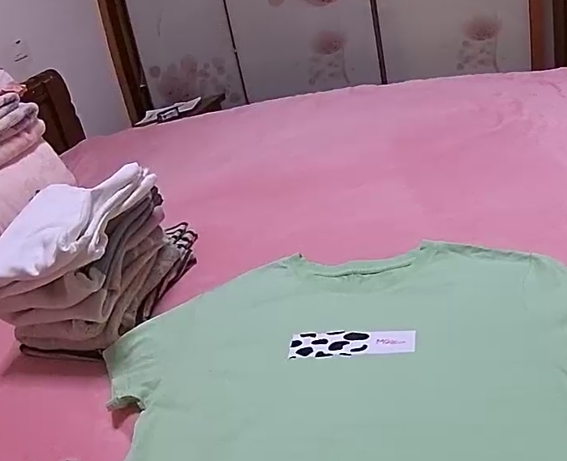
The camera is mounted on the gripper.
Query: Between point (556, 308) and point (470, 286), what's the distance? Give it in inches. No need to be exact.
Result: 4 in
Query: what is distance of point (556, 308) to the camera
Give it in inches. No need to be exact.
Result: 18 in
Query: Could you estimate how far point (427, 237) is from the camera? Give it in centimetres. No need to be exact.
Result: 67 cm
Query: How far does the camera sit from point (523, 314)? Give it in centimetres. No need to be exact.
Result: 47 cm
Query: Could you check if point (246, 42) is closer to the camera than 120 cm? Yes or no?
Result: no
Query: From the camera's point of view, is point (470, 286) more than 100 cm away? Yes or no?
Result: no
